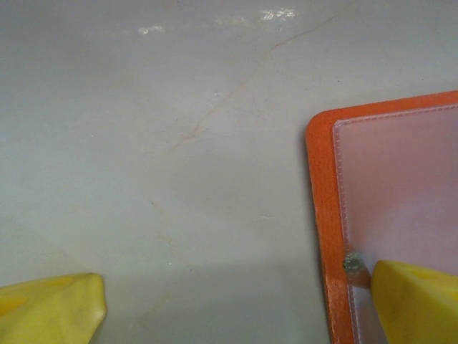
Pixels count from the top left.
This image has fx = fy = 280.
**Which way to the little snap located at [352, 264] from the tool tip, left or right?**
Should be right.

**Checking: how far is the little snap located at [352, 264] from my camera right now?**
The depth is 95mm.

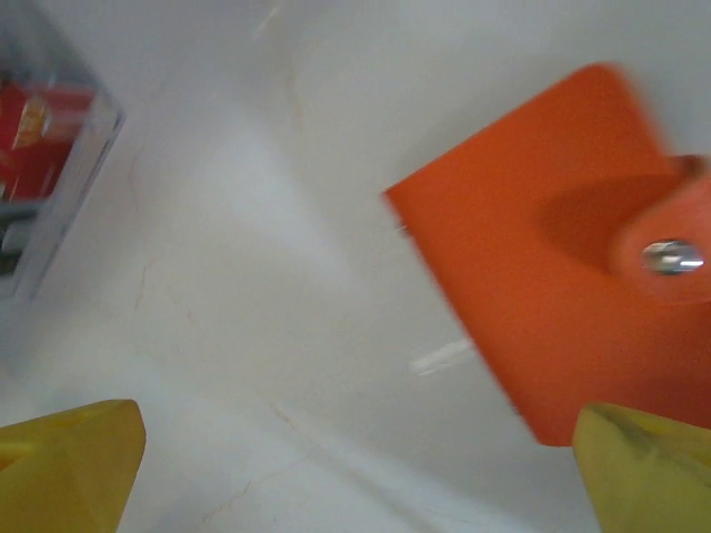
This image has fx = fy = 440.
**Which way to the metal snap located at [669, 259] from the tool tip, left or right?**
Should be right.

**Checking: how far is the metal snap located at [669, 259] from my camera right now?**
The depth is 104mm.

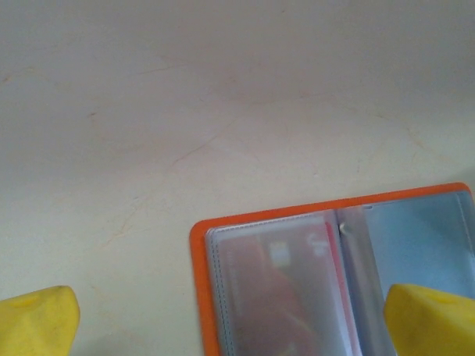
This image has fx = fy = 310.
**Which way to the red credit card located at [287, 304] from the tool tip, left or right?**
Should be right.

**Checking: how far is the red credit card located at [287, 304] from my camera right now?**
The depth is 141mm.

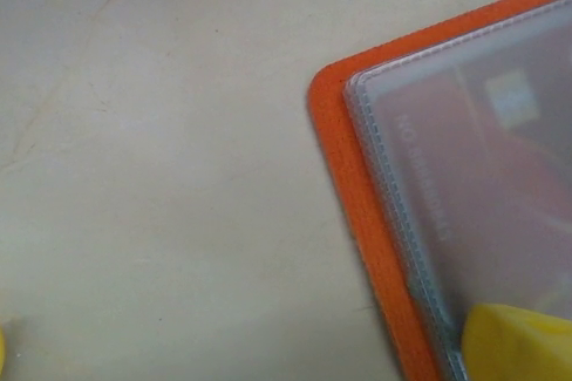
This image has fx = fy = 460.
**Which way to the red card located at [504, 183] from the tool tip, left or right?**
Should be right.

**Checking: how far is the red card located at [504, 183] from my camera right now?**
The depth is 101mm.

